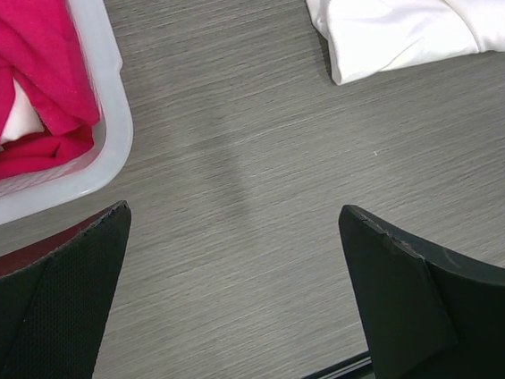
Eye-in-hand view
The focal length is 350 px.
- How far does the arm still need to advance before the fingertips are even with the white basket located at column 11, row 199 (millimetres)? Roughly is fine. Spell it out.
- Twenty-three millimetres.
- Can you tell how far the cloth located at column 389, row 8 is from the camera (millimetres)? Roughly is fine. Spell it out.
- Three hundred six millimetres.
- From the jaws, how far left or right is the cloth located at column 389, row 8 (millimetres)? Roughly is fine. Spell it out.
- Right one hundred thirty-one millimetres.
